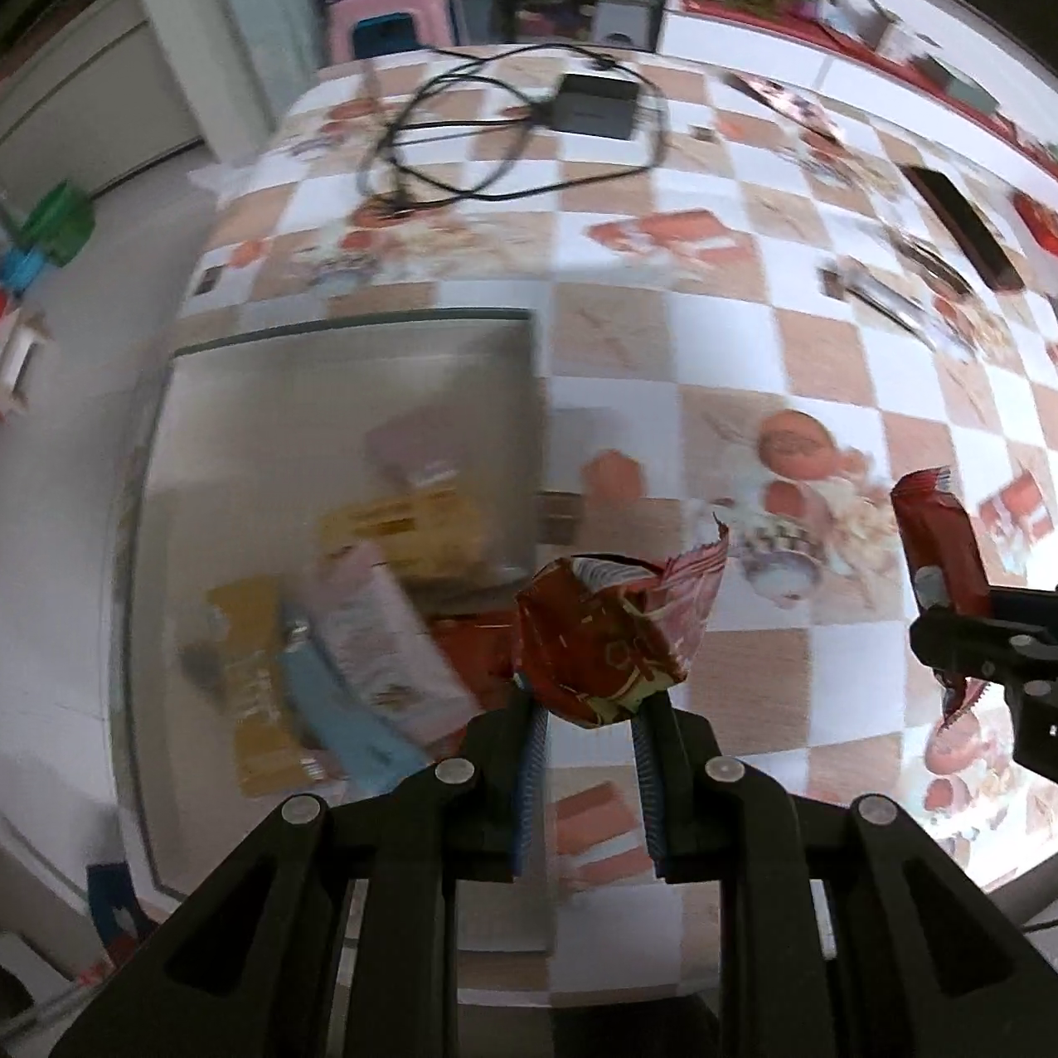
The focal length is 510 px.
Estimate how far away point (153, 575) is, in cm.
19.9
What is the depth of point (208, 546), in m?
0.21
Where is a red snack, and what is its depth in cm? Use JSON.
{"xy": [609, 633], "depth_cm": 9.9}
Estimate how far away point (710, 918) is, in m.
0.20
